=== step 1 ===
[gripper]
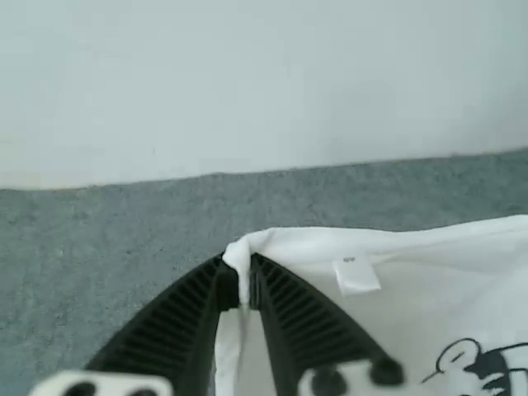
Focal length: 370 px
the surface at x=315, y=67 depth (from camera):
41.3 centimetres
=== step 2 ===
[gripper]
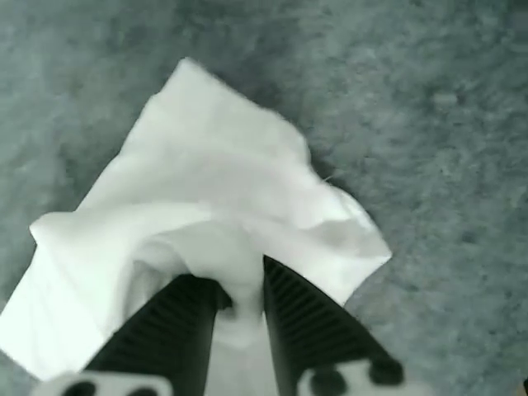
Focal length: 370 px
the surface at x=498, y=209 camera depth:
17.5 centimetres
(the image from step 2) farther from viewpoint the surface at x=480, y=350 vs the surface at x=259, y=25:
The surface at x=480, y=350
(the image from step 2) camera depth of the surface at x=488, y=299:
18.6 centimetres
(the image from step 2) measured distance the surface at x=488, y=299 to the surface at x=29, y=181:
23.1 centimetres
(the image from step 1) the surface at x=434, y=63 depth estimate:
41.2 centimetres
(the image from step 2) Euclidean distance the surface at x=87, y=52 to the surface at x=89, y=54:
0.1 centimetres
